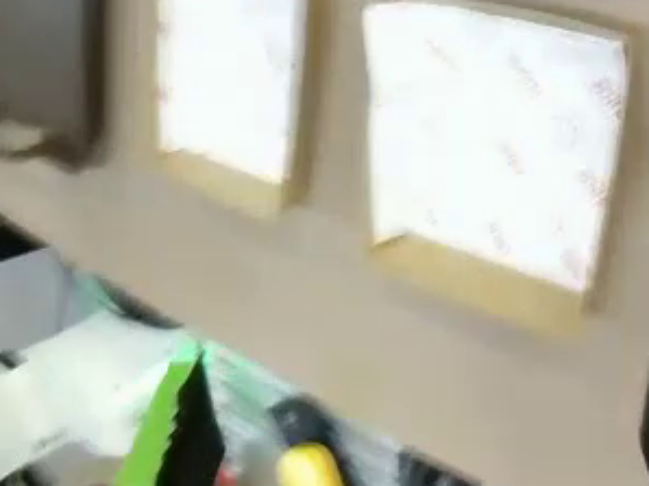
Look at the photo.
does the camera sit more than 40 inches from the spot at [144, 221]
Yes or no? no
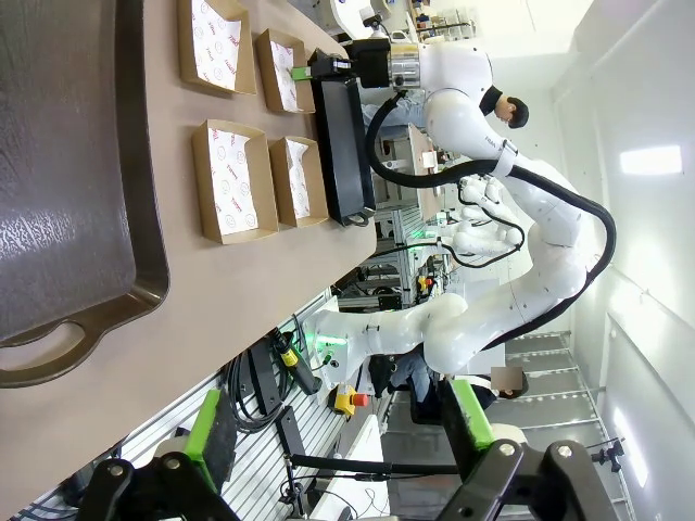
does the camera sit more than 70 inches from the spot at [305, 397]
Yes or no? no
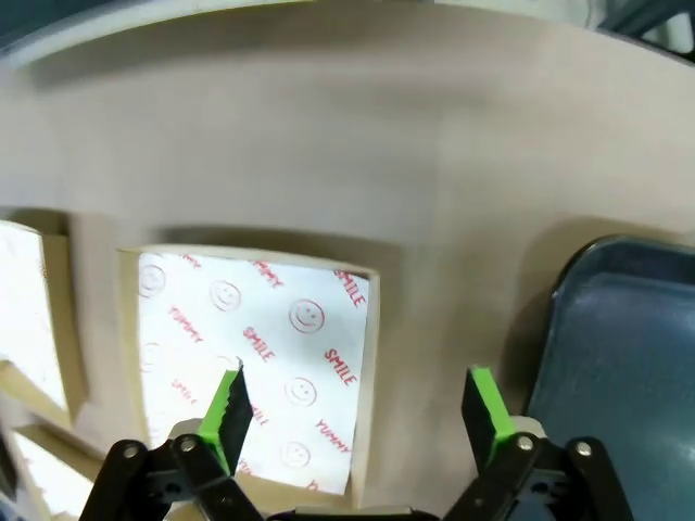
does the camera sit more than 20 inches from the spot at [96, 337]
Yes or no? no
